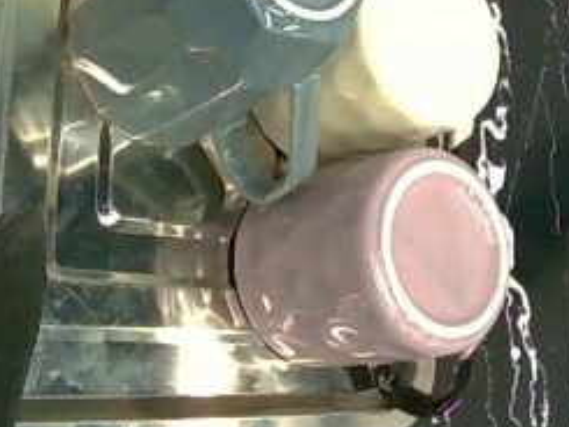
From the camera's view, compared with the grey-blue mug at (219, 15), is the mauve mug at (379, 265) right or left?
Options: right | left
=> right
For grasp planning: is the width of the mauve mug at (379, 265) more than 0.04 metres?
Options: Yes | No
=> Yes
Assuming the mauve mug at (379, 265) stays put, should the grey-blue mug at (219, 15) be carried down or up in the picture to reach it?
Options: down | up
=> down
